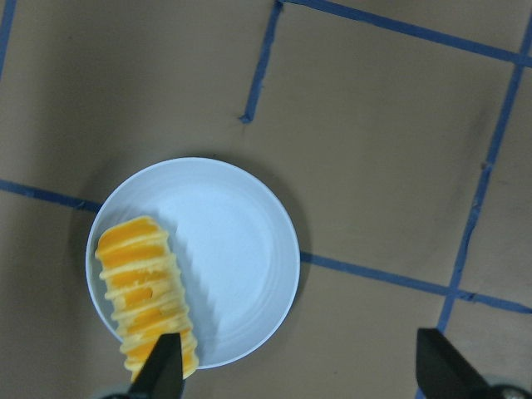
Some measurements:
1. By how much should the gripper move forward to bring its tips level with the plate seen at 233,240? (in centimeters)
Approximately 22.4 cm.
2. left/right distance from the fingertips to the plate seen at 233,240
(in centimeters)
Left: 4.7 cm.
